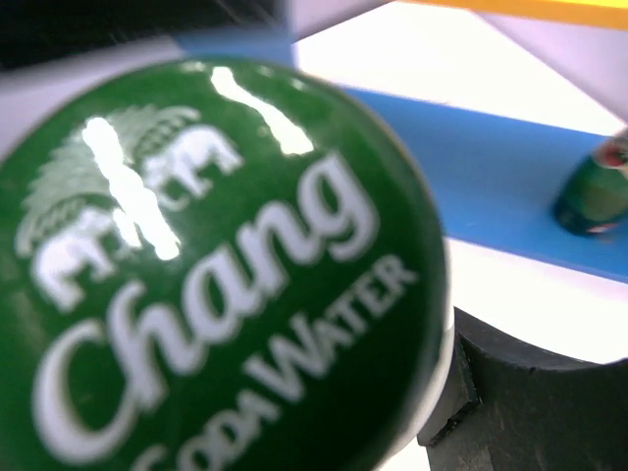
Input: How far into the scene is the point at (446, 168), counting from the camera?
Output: 486 mm.
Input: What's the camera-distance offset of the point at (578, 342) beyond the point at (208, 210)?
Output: 319 mm.
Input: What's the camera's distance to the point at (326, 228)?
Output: 63 mm.
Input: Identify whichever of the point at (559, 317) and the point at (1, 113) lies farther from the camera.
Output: The point at (1, 113).
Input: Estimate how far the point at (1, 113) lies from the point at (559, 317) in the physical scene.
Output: 712 mm.
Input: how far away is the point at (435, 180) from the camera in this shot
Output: 479 mm.
